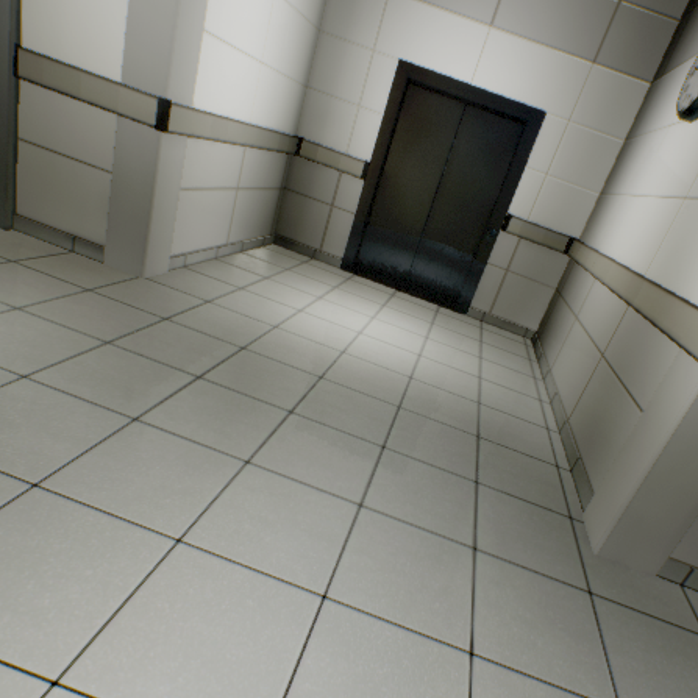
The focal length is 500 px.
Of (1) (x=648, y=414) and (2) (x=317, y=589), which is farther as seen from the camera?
(1) (x=648, y=414)

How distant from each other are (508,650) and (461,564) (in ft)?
1.19

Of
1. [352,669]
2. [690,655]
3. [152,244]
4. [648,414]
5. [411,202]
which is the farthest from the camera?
[411,202]

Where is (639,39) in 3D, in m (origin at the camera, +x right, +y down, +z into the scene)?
(2.61, -2.76, 4.36)

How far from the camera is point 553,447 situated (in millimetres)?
3030

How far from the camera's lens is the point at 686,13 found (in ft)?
13.5

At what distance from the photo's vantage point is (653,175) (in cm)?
337

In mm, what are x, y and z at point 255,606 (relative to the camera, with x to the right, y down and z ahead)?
(-272, 769, 1485)

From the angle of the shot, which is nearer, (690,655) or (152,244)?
(690,655)

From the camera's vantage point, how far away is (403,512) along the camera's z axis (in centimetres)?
206

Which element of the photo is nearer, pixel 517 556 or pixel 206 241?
pixel 517 556

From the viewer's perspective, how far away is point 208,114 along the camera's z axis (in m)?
3.70

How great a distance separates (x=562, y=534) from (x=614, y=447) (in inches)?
21.2

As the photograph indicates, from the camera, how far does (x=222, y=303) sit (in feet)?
12.1

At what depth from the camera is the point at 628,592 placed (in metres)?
1.94

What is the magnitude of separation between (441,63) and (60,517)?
4905 mm

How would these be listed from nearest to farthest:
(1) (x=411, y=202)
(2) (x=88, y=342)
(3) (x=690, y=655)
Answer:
(3) (x=690, y=655), (2) (x=88, y=342), (1) (x=411, y=202)

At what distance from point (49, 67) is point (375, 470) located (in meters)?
3.16

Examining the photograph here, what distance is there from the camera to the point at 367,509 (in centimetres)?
202

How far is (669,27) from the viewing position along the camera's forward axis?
4.28 meters

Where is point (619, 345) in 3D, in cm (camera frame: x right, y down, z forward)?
(162, -2, 282)

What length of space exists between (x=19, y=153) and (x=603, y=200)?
4627 millimetres

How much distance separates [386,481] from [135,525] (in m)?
1.03
